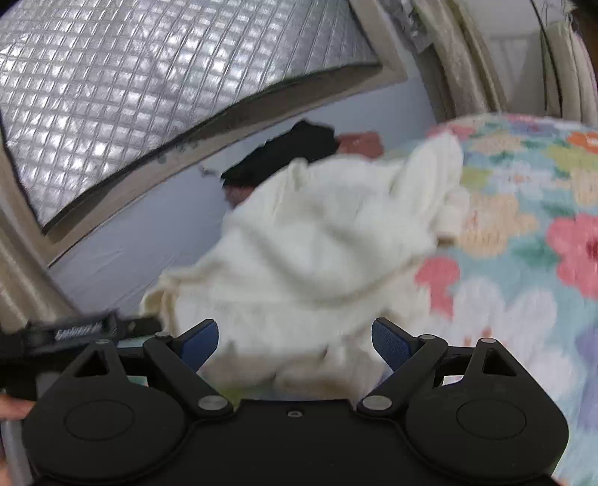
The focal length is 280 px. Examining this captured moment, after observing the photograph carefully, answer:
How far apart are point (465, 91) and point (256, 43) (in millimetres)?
928

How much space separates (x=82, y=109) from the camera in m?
0.55

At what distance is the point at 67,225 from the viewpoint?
66.5 centimetres

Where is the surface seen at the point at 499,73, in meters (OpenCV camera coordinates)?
(1.079, -1.006, 0.921)

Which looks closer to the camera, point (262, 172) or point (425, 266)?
point (425, 266)

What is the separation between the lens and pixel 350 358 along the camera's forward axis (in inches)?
8.59

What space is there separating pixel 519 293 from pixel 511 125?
2.186 ft

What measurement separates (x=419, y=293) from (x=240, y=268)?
0.19 m

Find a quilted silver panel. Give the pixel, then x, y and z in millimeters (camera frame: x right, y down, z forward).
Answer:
[150,86], at (-435, -531, 635)

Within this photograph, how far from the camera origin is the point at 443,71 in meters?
0.99

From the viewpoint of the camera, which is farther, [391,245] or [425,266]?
[425,266]

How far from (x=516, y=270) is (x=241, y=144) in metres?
0.89

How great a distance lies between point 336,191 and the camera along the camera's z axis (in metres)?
0.28

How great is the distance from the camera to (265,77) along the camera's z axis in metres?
0.78

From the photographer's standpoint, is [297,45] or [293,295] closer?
[293,295]

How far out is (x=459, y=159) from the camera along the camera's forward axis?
0.33 m

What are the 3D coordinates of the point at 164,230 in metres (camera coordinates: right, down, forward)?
(-0.430, -0.109, 0.853)

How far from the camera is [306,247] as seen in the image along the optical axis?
0.26 m
